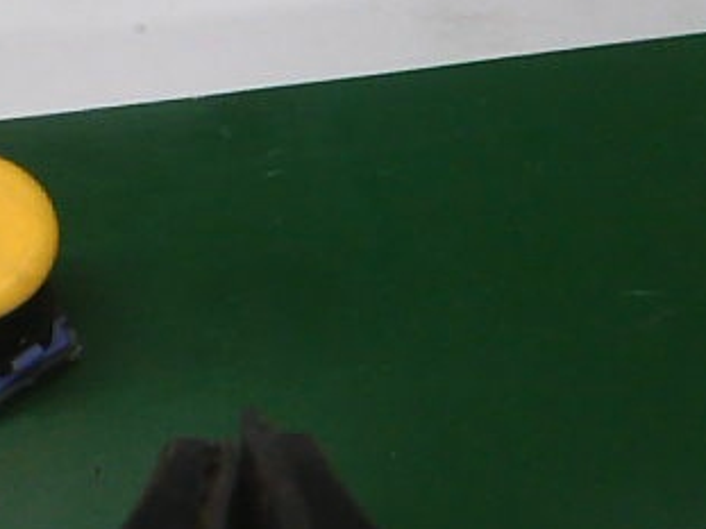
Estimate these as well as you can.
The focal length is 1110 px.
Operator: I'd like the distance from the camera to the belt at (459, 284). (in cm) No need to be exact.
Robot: 32 cm
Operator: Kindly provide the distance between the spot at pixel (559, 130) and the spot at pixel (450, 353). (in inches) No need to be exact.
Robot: 3 in
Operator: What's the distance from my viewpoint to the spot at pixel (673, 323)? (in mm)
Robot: 324 mm
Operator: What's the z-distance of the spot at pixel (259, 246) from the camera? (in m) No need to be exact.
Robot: 0.31 m
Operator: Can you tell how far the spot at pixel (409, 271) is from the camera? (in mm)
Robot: 315 mm
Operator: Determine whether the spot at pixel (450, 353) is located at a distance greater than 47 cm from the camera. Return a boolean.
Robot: false
